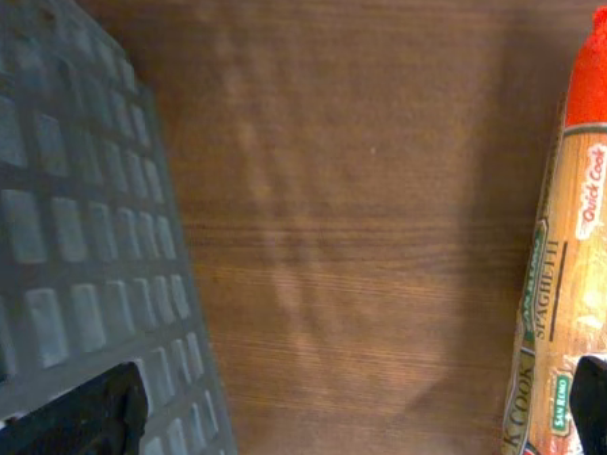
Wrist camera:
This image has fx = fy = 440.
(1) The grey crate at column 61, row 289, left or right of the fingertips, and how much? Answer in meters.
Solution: 0.118 meters to the left.
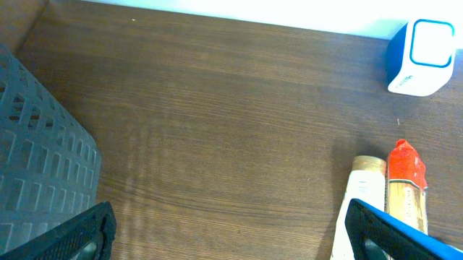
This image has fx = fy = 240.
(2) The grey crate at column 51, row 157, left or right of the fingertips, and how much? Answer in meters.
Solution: 0.206 meters to the left.
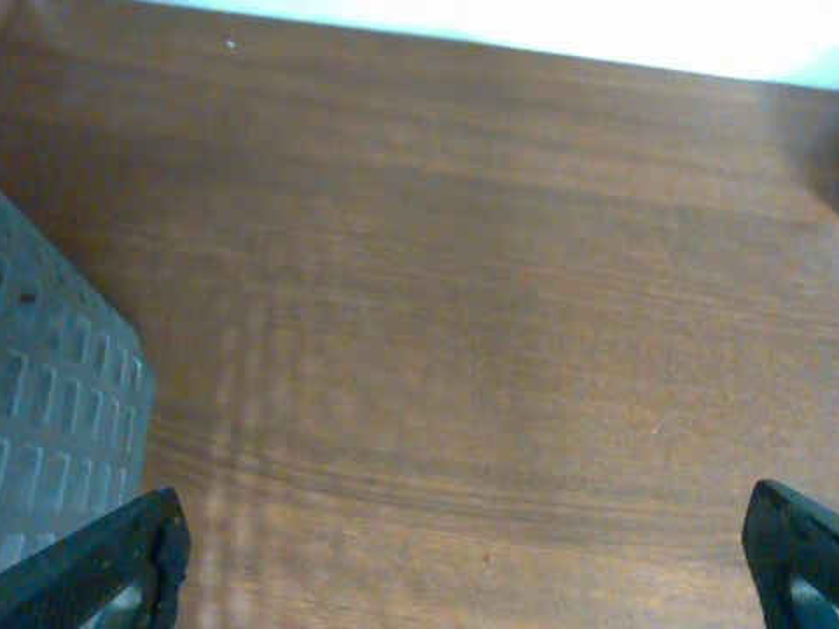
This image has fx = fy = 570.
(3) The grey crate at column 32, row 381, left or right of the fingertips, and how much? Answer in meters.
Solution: 0.207 meters to the left.
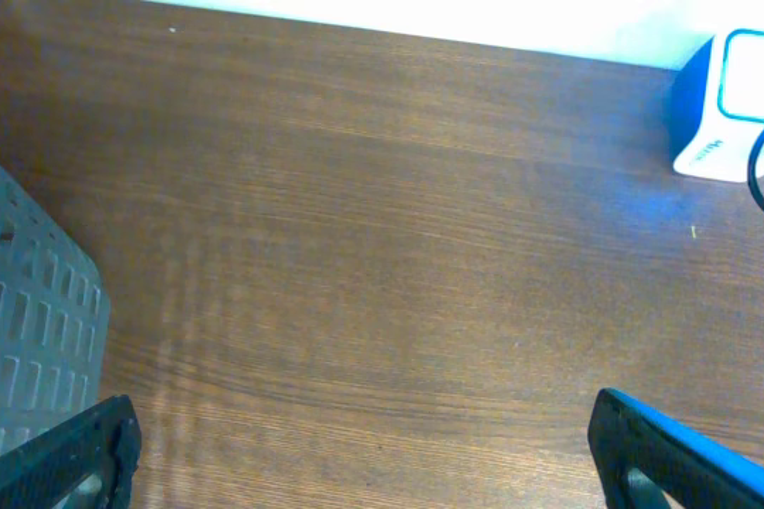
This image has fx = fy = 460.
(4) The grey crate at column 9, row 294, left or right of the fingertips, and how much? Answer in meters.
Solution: 0.208 meters to the left.
